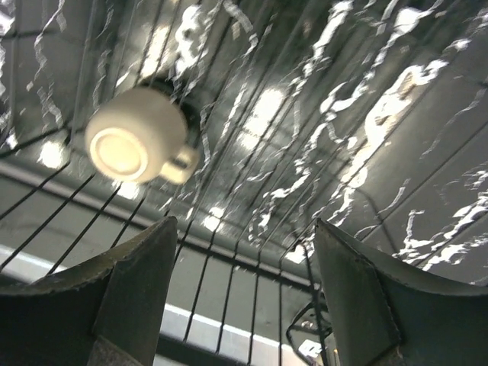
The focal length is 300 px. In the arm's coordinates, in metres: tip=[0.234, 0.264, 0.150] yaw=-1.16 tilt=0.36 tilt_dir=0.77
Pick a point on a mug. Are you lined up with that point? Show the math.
Mug: pixel (136, 133)
Going straight down, the gripper lands at: (265, 129)
Error right in the image ~ -0.081 m
Error up in the image ~ 0.021 m
Image right, in the arm's axes = (cos(yaw), sin(yaw)) = (cos(-1.16), sin(-1.16)) = (0.399, -0.917)
Image up, in the arm's axes = (-sin(yaw), cos(yaw)) = (0.917, 0.399)
Move = error right * image right + error up * image up = -0.081 * (0.399, -0.917) + 0.021 * (0.917, 0.399) = (-0.013, 0.083) m
Target = tip + move = (0.234, 0.264) + (-0.013, 0.083) = (0.221, 0.347) m
Distance to move = sqrt((-0.013)**2 + 0.083**2) = 0.084 m
Lined up (within 0.02 m)? 0.084 >= 0.02, so no
